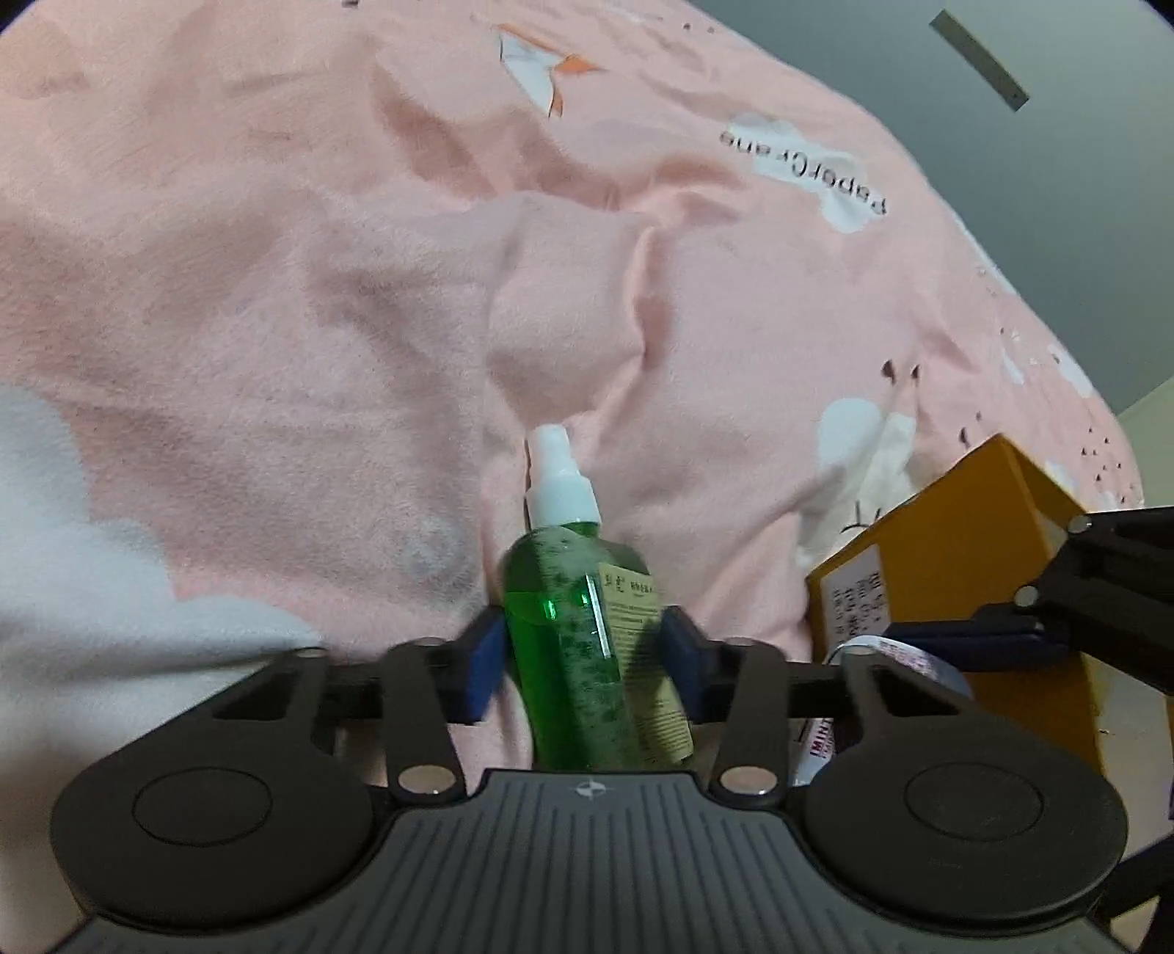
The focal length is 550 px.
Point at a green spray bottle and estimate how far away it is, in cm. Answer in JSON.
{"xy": [580, 594], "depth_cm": 13.3}
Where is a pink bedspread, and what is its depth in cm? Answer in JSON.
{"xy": [312, 249], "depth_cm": 10.3}
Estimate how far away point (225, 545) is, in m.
0.09
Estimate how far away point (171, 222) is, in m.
0.08
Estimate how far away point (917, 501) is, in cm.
18.0
